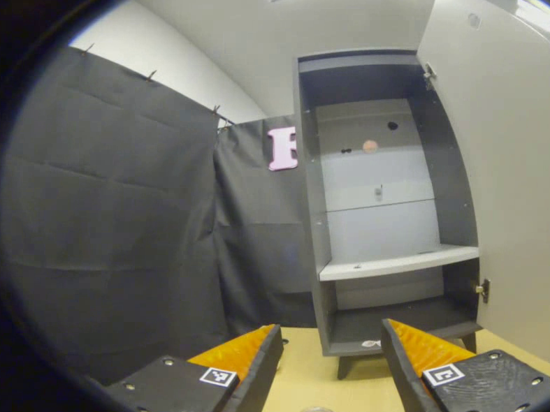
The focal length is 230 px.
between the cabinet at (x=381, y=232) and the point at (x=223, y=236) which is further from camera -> the point at (x=223, y=236)
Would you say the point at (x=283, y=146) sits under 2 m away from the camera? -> yes
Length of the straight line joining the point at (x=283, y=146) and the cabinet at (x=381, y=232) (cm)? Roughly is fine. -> about 97 cm
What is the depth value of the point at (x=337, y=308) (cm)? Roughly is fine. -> about 65 cm
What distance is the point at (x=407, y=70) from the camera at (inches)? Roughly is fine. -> about 19 in
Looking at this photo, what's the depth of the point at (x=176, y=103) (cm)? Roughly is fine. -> about 123 cm
